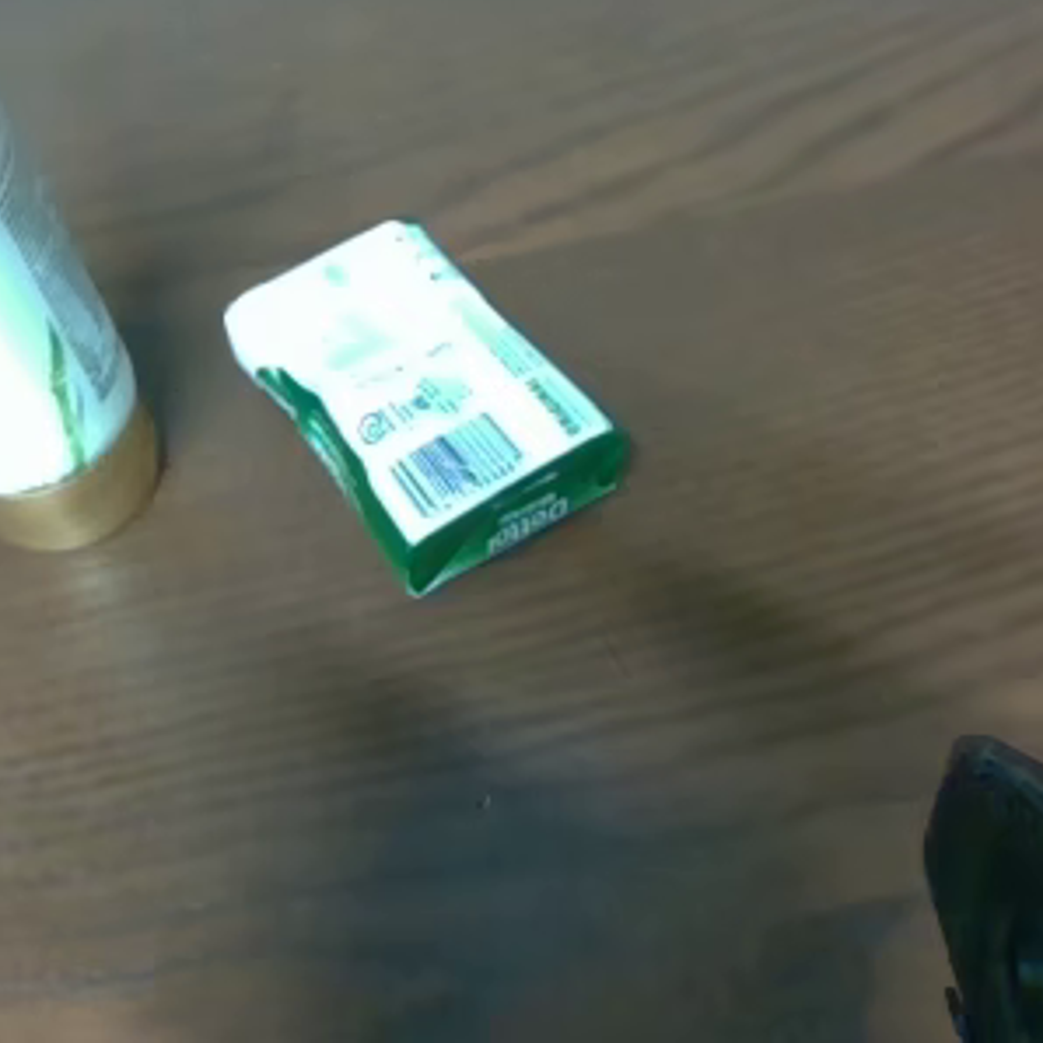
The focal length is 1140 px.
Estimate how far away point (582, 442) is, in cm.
23.3
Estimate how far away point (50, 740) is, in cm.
23.7
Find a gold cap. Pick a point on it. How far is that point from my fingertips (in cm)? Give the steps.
Where the fingertips would meet: at (365, 825), depth: about 9.5 cm
Gold cap: at (64, 516), depth: about 25.8 cm
Ahead = object depth - fingertip depth = 25.8 - 9.5 = 16.3 cm
Right of the fingertips: about -6.9 cm
Down from the fingertips: about -1.0 cm
Total distance = sqrt(ahead^2 + right^2 + down^2) = sqrt(16.3^2 + (-6.9)^2 + (-1.0)^2) = 17.7 cm
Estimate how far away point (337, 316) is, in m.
0.265
